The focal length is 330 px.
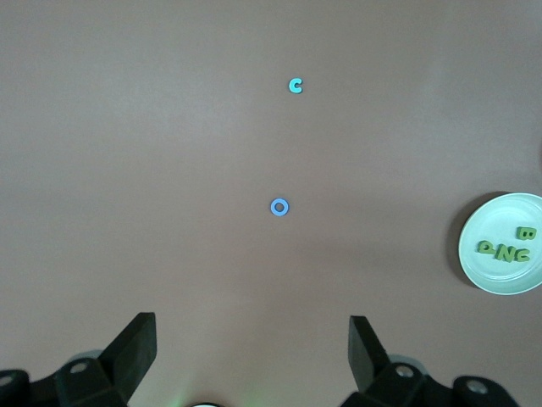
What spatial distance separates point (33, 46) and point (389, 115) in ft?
2.134

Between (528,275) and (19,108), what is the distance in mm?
1015

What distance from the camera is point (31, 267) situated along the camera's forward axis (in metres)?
0.651

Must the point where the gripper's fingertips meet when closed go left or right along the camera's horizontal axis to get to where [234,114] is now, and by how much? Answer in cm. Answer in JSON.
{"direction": "left", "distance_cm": 6.2}

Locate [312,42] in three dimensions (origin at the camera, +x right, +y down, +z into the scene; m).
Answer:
(0.069, -0.289, 0.574)

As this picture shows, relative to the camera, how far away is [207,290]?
2.150 feet

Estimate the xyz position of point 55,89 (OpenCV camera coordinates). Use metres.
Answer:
(-0.398, -0.214, 0.592)

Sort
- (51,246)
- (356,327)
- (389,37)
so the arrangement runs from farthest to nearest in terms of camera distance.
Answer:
(51,246)
(389,37)
(356,327)

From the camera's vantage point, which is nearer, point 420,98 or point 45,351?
point 420,98

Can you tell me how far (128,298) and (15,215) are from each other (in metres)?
0.268

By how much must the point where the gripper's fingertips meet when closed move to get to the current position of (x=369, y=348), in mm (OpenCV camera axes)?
(46, -10, -44)

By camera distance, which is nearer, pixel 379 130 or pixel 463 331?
pixel 379 130

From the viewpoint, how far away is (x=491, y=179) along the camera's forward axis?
24.07 inches

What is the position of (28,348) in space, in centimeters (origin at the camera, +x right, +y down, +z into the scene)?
(-51.4, 29.5, 68.2)

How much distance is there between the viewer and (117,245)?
2.105 feet

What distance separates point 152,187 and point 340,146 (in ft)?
1.185

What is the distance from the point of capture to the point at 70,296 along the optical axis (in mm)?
661

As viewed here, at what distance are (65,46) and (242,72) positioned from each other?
0.319 meters

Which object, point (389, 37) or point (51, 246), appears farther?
point (51, 246)

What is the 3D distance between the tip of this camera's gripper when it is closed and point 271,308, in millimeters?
516

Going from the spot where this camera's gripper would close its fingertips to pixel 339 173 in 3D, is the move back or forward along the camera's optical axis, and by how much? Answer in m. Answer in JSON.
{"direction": "forward", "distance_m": 0.449}

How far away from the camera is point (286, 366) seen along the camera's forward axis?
2.239 feet

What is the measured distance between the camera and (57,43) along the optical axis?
1.900 feet

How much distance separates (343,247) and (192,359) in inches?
15.37

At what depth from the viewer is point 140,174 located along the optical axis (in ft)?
2.025

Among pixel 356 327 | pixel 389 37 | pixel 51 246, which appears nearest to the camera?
pixel 356 327

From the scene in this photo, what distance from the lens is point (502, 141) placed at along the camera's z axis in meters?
0.599
